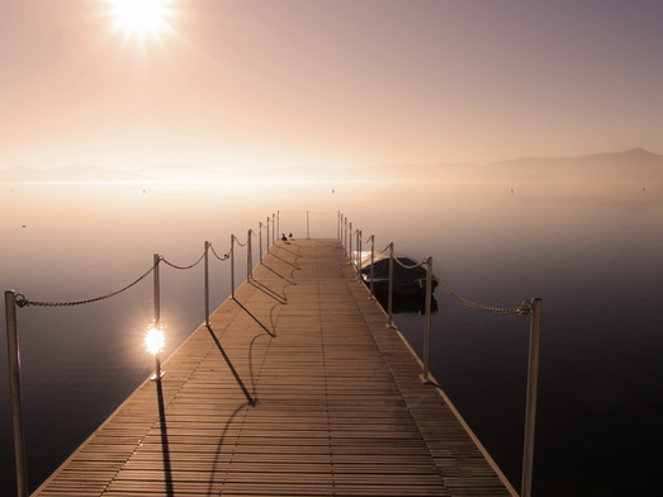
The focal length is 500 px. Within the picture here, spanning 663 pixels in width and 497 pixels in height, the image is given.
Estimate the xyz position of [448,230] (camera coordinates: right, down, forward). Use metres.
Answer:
(14.89, -2.34, 64.63)

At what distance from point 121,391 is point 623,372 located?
16.9 metres

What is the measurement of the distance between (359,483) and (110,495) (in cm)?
269

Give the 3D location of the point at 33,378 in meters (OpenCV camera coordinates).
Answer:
(-10.05, 4.39, 16.41)

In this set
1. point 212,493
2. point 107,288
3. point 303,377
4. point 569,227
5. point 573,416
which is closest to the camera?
point 212,493

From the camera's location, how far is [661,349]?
1987 cm

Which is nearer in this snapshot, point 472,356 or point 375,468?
point 375,468

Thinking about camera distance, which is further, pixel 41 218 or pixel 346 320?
pixel 41 218

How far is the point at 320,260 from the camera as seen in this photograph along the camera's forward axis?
2415 centimetres

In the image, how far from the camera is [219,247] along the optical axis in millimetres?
52572

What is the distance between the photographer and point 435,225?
7201 centimetres

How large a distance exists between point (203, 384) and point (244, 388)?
73 centimetres

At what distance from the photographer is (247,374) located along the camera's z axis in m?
8.80

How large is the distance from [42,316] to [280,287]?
14.0 m

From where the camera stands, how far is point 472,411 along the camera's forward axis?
586 inches

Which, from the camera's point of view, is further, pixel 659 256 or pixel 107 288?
pixel 659 256

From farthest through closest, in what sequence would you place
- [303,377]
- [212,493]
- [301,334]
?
[301,334] > [303,377] > [212,493]

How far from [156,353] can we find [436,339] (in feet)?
51.2

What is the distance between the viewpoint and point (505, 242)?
5101cm

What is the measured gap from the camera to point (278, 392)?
802 cm

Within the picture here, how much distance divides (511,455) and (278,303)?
7315 mm

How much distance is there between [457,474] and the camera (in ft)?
18.8

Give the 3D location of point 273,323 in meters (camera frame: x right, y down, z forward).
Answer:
(-1.45, 1.87, 12.32)
